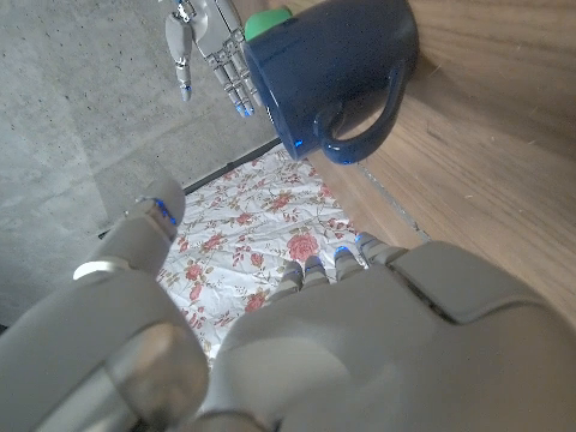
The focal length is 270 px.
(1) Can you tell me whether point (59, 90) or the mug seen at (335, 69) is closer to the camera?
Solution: The mug seen at (335, 69)
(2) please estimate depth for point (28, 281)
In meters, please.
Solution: About 1.207 meters
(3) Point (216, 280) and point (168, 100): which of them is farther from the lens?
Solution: Point (168, 100)
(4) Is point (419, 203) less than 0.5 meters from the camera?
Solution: Yep
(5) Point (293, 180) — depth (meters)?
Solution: About 0.891 meters
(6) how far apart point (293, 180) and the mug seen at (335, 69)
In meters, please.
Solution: About 0.723 meters
